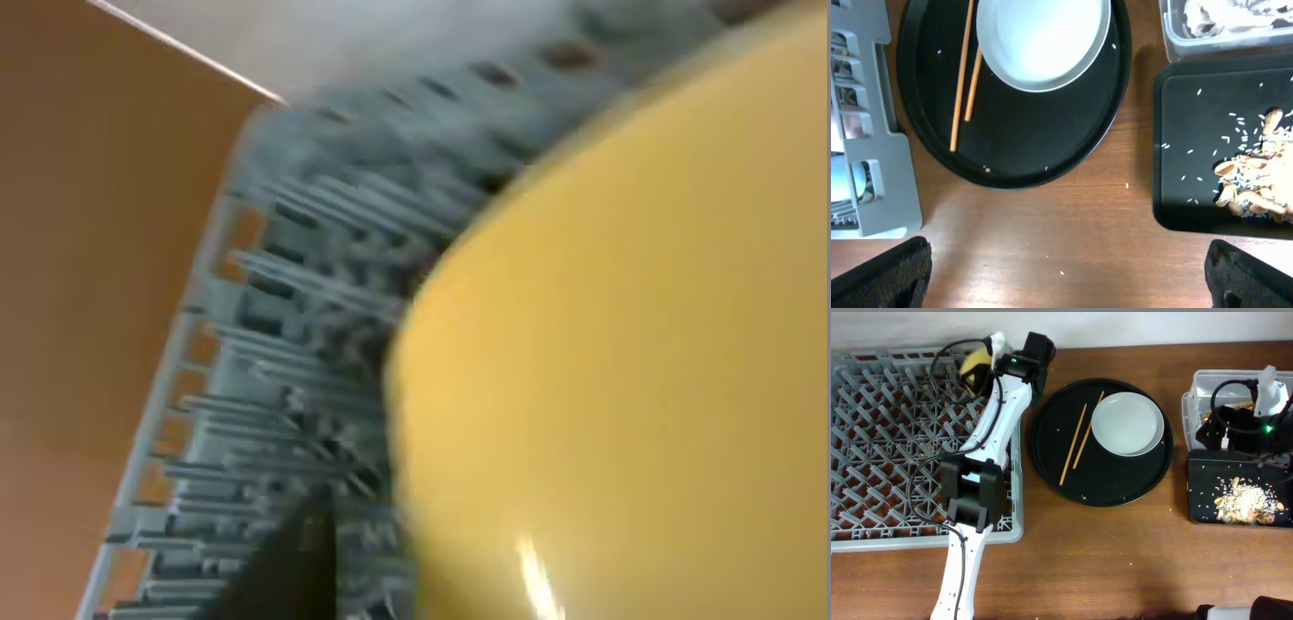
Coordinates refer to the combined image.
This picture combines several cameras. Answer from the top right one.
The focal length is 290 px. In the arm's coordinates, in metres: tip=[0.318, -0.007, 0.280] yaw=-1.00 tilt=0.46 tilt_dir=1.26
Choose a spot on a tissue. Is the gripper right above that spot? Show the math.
Tissue: pixel (1237, 5)
Going straight down, the gripper lands at: (1136, 159)
Offset right in the picture ≈ 0.100 m
Offset up in the picture ≈ 0.164 m
Picture right, in the arm's axes = (cos(yaw), sin(yaw)) = (cos(-1.00), sin(-1.00)) = (0.540, -0.841)
Picture up, in the arm's axes = (-sin(yaw), cos(yaw)) = (0.841, 0.540)
Move = offset right × picture right + offset up × picture up = 0.100 × (0.540, -0.841) + 0.164 × (0.841, 0.540) = (0.192, 0.004) m
Goal = tip + move = (0.318, -0.007) + (0.192, 0.004) = (0.510, -0.003) m
Distance to move = √(0.192² + 0.004²) = 0.192 m
Lined up (within 0.02 m)? 0.192 ≥ 0.02, so no
